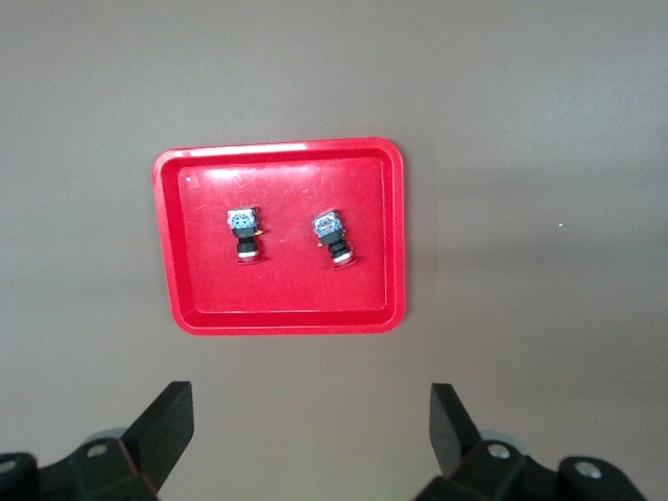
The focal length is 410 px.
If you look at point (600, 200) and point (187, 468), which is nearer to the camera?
point (600, 200)

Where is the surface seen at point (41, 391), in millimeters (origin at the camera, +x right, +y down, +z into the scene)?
(-489, 226, 662)

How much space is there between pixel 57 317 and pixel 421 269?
0.57 meters

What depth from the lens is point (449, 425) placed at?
0.406ft

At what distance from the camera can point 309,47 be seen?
1.701 feet

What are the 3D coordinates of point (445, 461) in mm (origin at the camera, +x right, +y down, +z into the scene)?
(35, 66, 129)

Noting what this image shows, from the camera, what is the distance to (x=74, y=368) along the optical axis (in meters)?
0.65

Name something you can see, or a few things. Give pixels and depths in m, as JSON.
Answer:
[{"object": "red tray", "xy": [282, 313], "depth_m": 0.599}]

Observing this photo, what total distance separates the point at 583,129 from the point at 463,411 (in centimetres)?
52.3

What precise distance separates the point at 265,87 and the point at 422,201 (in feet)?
0.85

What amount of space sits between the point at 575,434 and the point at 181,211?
679 millimetres

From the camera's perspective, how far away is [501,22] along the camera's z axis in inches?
19.56

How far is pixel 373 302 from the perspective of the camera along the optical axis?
58.7 cm

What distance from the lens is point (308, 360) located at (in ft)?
2.02

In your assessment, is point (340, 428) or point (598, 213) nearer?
point (598, 213)

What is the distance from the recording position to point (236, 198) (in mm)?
569

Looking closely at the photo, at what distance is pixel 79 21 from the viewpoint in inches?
20.86

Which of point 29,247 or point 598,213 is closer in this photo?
point 598,213
